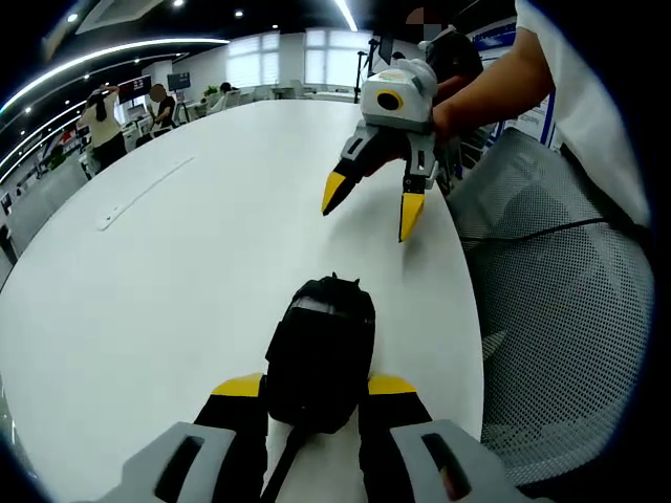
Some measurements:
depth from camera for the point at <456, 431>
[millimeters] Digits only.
48
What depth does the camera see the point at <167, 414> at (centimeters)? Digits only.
11.1
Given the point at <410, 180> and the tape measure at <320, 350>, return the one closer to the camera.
tape measure at <320, 350>
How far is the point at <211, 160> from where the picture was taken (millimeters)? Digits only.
423
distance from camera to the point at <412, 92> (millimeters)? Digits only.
152
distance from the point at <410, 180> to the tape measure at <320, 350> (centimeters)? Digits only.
20.0
